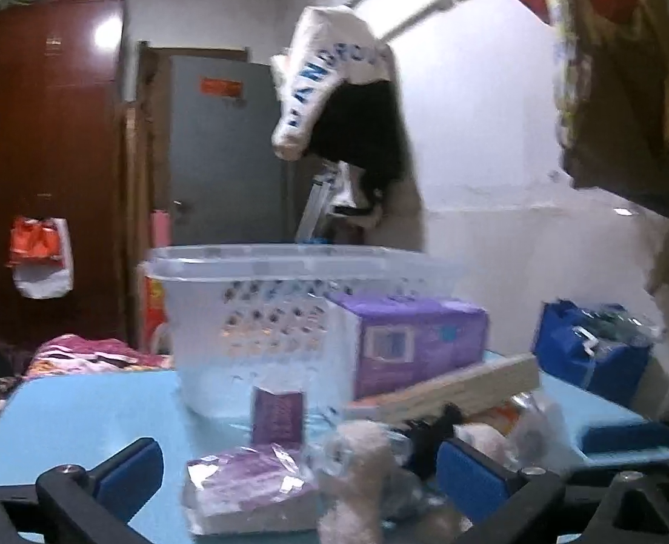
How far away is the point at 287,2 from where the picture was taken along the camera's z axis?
2.664 m

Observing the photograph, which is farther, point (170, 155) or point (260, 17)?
point (260, 17)

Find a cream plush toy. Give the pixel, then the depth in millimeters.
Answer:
(353, 492), 167 millimeters

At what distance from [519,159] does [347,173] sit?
69.9 centimetres

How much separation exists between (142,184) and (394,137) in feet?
5.678

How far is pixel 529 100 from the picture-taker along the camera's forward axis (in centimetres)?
101.8

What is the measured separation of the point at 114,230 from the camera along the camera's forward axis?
223.3cm

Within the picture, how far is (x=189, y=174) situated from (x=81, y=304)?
1020 millimetres

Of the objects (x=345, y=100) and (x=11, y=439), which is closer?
(x=11, y=439)

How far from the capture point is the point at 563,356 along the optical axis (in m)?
0.755

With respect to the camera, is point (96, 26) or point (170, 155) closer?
point (96, 26)

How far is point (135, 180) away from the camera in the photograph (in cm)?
254.3

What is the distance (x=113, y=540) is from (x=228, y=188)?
2832 mm

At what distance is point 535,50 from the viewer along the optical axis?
973 millimetres

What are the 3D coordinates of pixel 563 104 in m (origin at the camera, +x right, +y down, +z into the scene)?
(0.369, -0.280, 0.627)

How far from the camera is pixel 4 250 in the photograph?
78.08 inches

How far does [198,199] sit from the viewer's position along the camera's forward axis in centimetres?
268.6

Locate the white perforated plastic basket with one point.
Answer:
[250, 322]

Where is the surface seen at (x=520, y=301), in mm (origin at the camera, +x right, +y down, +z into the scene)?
(474, 63, 1078)

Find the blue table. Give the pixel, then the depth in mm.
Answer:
[68,426], 298 mm
